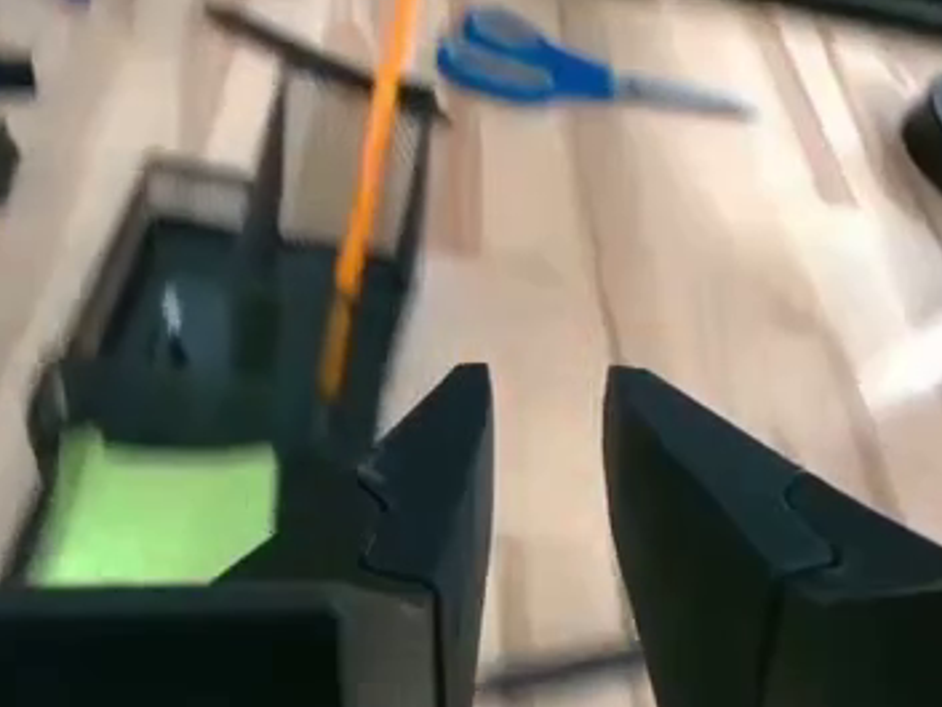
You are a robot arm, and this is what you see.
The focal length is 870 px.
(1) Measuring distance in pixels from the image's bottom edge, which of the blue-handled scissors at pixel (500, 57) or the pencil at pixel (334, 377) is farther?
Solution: the blue-handled scissors
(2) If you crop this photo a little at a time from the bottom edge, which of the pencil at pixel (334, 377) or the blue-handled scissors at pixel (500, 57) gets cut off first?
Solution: the pencil
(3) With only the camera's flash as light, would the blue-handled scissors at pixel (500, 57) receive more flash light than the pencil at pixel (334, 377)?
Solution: no
